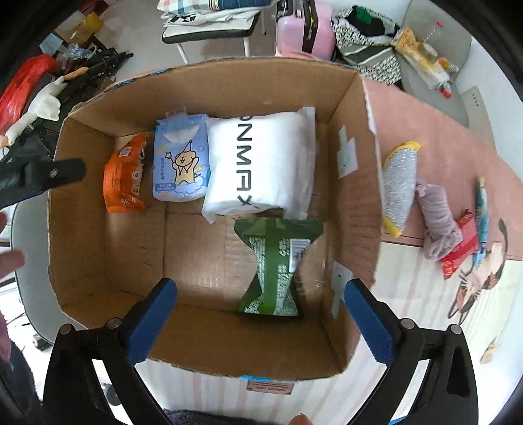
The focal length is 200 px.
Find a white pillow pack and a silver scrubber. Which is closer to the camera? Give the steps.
White pillow pack: at (261, 163), depth ≈ 18.4 cm
Silver scrubber: at (399, 186), depth ≈ 22.5 cm
Compare the depths: 18.4 < 22.5
Closer: white pillow pack
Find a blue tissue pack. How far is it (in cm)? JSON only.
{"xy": [181, 157], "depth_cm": 22.3}
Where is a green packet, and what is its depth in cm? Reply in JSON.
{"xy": [275, 262], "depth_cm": 19.9}
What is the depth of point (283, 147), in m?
0.185
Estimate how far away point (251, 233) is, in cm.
20.1
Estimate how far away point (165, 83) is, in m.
0.142
